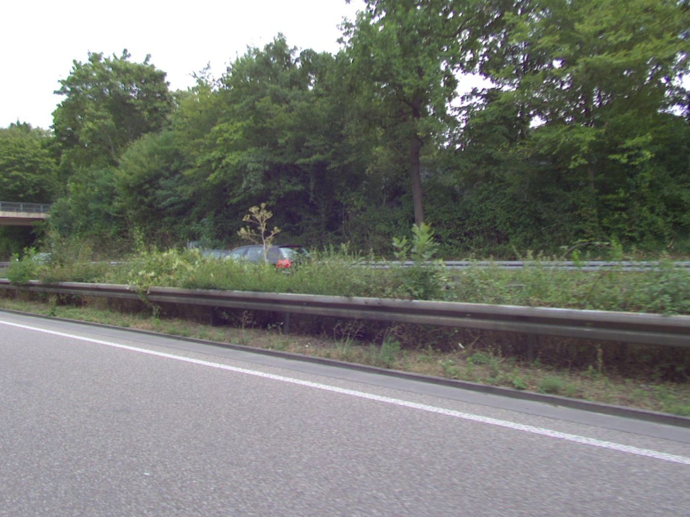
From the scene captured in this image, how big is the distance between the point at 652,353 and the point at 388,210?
22318mm

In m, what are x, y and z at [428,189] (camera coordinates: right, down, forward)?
(4.16, -3.40, 26.36)

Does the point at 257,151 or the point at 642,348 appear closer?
the point at 642,348

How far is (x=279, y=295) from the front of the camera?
8268 mm

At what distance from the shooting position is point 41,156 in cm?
6029

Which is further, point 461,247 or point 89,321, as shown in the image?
point 461,247

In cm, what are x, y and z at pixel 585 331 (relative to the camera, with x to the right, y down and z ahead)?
(253, 75, 573)

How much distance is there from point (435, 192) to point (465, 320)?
808 inches

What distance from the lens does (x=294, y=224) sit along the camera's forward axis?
33.7 metres

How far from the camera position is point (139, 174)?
37.7m

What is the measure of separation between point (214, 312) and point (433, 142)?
17.9 metres

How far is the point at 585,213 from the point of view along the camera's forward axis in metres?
21.6

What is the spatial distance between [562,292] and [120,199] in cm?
3997

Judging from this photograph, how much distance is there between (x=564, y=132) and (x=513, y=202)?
14.1 feet

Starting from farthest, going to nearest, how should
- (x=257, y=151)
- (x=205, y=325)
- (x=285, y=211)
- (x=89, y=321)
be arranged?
(x=285, y=211), (x=257, y=151), (x=89, y=321), (x=205, y=325)

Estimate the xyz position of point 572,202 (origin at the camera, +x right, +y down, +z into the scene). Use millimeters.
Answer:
(9169, -2207, 21807)

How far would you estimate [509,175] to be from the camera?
23.6m

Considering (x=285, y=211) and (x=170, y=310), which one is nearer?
(x=170, y=310)

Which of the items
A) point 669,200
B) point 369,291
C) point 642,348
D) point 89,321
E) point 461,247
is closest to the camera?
point 642,348

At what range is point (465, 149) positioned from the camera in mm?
25443

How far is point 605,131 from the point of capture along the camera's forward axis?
64.2ft

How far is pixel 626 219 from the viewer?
70.7ft

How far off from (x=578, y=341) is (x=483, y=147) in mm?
26104
